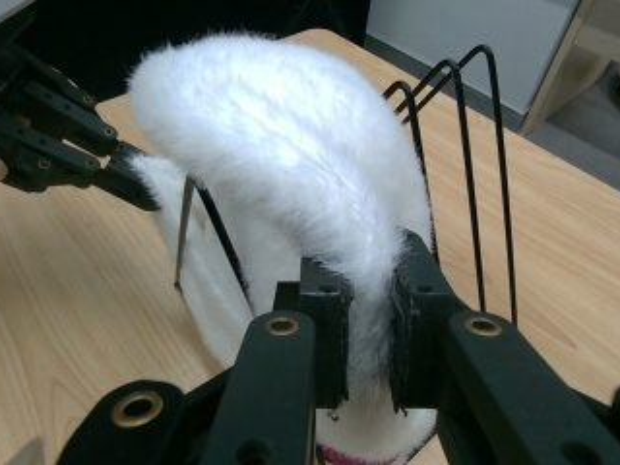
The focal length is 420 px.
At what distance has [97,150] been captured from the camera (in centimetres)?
23.8

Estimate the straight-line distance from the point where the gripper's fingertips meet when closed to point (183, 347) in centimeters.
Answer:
21.1

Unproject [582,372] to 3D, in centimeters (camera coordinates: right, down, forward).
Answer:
(18.4, 9.5, 27.7)

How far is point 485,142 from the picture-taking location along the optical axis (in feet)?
1.43

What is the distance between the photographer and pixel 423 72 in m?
1.61

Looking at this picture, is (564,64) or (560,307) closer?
(560,307)

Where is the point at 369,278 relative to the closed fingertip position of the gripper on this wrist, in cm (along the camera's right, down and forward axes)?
(0.0, 0.3, -2.3)

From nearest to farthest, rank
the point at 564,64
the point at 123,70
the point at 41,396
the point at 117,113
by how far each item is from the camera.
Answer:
the point at 41,396 < the point at 117,113 < the point at 564,64 < the point at 123,70

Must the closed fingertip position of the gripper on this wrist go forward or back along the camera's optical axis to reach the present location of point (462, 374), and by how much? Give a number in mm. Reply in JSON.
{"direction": "back", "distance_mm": 49}

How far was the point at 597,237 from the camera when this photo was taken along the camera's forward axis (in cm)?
35.5

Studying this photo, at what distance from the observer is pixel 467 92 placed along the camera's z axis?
1.50 metres

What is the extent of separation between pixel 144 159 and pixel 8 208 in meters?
0.21

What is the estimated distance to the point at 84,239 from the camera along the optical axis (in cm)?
34.6

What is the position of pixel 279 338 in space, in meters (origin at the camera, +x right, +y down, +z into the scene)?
(-0.005, 0.017, 0.067)

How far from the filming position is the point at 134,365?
0.910 ft

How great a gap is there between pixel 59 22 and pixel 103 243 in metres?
1.14

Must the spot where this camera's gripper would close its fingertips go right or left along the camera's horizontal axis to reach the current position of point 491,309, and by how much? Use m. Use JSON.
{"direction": "right", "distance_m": 0.122}

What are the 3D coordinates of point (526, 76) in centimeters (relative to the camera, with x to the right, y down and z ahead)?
(69.0, -49.9, 131.6)

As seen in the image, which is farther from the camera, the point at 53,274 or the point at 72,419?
the point at 53,274

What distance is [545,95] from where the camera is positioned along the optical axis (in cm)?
130.5

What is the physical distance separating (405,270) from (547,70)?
1461 mm

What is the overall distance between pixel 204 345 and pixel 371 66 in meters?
0.40

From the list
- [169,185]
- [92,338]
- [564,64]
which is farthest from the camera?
[564,64]

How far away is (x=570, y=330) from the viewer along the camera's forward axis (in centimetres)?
29.7

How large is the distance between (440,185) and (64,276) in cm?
32.5

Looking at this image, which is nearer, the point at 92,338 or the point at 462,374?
the point at 462,374

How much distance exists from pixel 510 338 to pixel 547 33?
4.750ft
